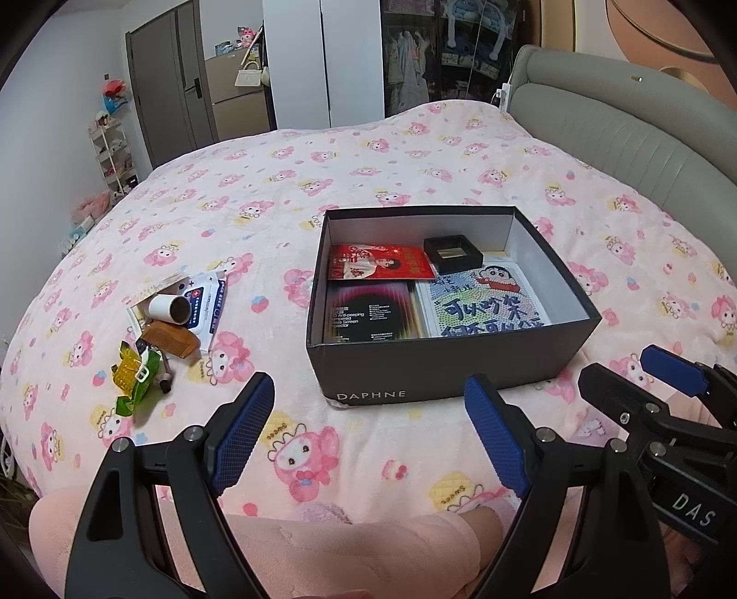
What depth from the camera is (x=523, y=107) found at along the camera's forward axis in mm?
938

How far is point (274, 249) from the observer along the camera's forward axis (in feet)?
1.586

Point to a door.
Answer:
[170,87]

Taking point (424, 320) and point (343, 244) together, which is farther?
point (343, 244)

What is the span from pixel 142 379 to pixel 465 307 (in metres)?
0.415

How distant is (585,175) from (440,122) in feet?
2.007

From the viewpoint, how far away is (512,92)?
993 mm

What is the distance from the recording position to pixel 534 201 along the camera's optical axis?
1.773ft

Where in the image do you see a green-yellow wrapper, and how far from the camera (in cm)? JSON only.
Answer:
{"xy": [131, 377], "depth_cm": 28.1}

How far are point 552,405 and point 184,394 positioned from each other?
0.453 meters

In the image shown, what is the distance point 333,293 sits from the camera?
1.175 feet

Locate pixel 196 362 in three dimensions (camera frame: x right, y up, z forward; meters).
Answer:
(-0.231, -0.083, 0.329)

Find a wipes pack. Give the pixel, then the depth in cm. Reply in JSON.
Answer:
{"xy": [210, 302], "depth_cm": 38.8}

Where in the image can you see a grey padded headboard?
(621, 134)

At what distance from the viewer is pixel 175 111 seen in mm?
1719

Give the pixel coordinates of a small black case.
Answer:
[453,252]

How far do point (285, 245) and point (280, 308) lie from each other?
15.6cm

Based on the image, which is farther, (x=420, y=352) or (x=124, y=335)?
(x=124, y=335)

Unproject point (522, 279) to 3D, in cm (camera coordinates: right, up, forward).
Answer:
(22.7, 3.2, 36.9)

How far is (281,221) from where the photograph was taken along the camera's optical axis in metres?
0.553

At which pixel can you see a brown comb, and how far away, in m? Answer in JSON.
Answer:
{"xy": [171, 340], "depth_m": 0.334}

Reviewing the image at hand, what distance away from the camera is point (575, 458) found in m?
0.058

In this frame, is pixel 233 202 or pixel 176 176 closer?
pixel 233 202
